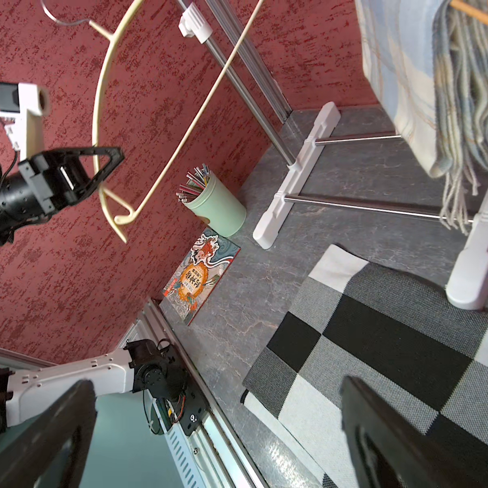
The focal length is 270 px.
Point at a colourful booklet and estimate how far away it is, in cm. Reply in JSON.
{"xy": [201, 270], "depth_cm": 77.1}
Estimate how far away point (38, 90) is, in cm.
31.8
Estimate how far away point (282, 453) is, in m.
0.425
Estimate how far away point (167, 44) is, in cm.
69.4
